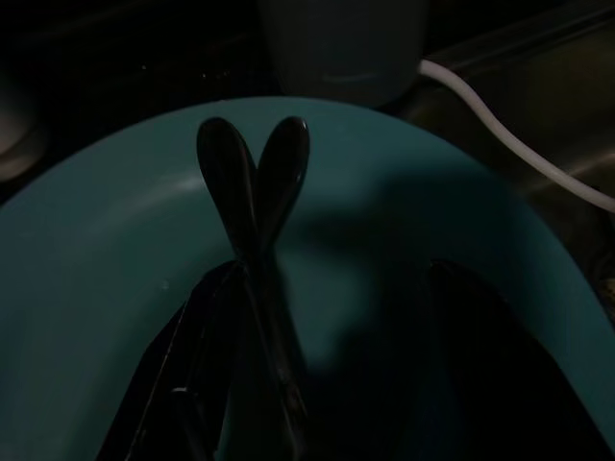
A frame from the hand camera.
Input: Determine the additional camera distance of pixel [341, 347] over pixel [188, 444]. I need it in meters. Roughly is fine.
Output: 0.05
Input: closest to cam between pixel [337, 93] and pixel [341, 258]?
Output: pixel [341, 258]
